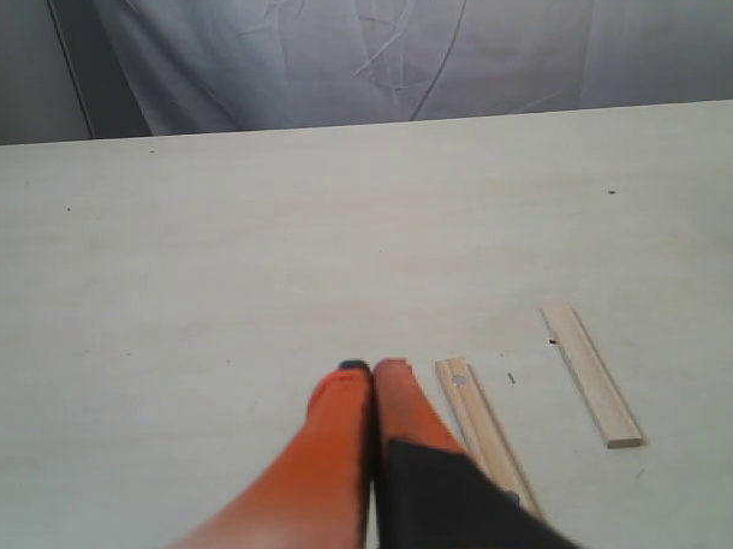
### Please report the distance between the lens and the holed stick at pixel (484, 434). In mm, please. Roughly is fine.
roughly 319 mm

### how far away is the point at (685, 388) from the holed stick at pixel (484, 434)
In mm, please. Roughly is fine.
roughly 125 mm

### From this vantage point, how far off is the point at (5, 165)? In mm, please. Roughly is fine.
roughly 590 mm

### distance from camera to the point at (529, 157)? In mm, please. Roughly is fine.
roughly 581 mm

